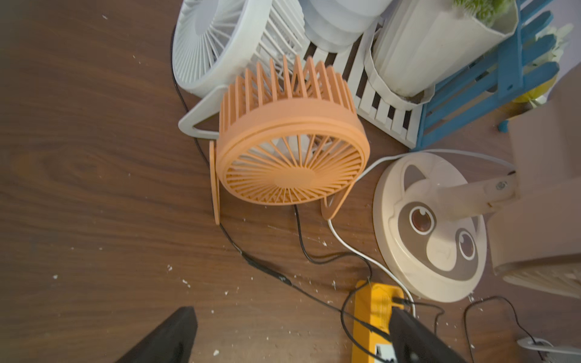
> What's the along-axis gap between the gripper tips and the orange fan, in centimetres? Number only.
8.2
> Looking through the wrist camera, do I go up or down to face the orange fan head-on?
up
